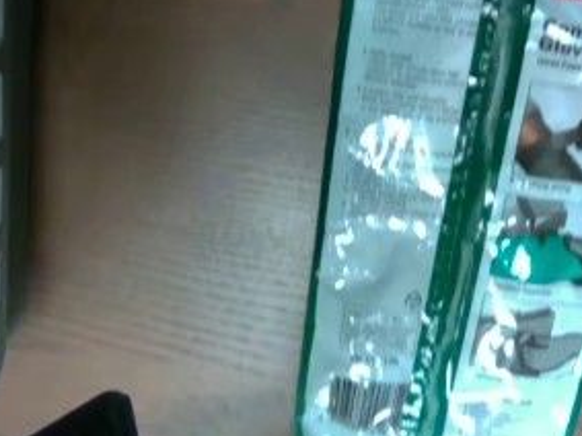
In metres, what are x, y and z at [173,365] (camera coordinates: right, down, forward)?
(-0.057, 0.073, 0.349)

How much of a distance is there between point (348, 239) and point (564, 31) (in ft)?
0.411

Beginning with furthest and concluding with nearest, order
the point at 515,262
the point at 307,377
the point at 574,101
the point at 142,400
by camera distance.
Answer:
1. the point at 142,400
2. the point at 307,377
3. the point at 515,262
4. the point at 574,101

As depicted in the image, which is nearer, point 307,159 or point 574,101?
point 574,101

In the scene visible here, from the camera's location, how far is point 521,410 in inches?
12.14

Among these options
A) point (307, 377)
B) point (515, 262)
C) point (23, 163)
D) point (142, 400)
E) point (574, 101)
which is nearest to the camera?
point (574, 101)

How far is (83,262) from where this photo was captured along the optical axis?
0.336 metres

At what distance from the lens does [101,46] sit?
0.970 feet

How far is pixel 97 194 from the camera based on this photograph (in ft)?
1.055

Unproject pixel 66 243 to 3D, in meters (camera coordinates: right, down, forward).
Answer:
(-0.104, 0.012, 0.333)

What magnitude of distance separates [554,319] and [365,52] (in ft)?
0.475

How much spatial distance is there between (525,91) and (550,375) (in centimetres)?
13.5

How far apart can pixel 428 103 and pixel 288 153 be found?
0.067 m

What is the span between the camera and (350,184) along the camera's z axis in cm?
28.7

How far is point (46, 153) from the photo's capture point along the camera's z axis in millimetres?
318

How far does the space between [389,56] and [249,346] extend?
0.159 m

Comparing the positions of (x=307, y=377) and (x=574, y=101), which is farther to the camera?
(x=307, y=377)

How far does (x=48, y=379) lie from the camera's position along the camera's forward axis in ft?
1.195

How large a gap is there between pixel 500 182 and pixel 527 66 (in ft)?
0.159

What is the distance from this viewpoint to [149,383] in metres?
0.355

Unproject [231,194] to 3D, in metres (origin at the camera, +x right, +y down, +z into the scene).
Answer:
(-0.026, -0.011, 0.310)

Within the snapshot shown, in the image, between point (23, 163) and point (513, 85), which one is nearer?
point (513, 85)

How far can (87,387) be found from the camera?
0.362 meters
